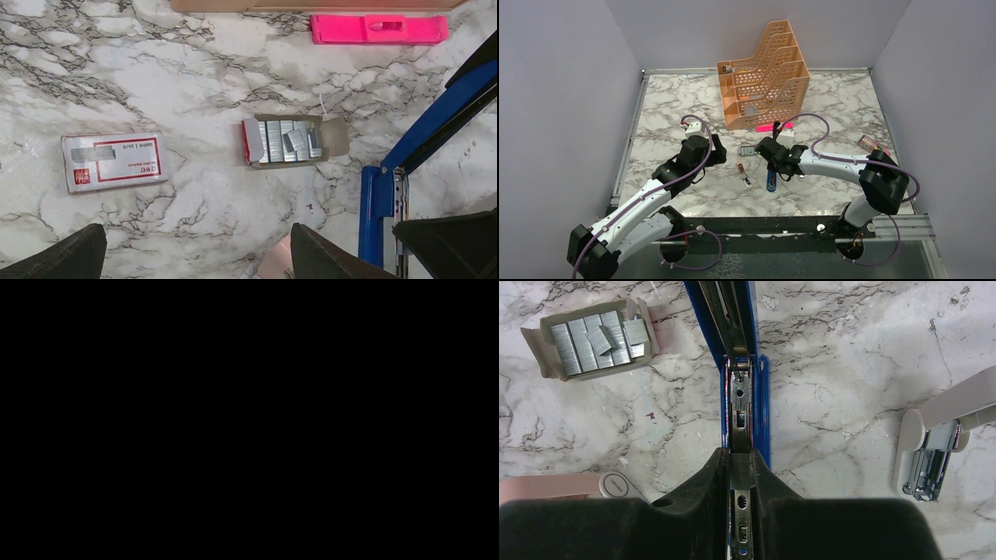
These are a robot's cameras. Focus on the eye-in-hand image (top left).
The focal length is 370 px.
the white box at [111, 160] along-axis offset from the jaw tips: 9.1 cm
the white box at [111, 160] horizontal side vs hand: left
